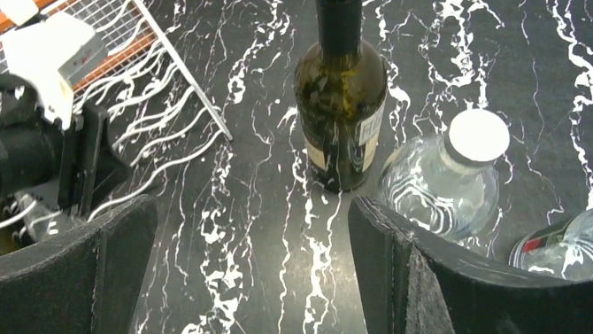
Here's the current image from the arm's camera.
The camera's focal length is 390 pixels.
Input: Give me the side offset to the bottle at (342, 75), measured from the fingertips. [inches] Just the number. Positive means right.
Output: +2.3
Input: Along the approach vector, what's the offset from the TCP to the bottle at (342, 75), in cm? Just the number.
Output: 13.6
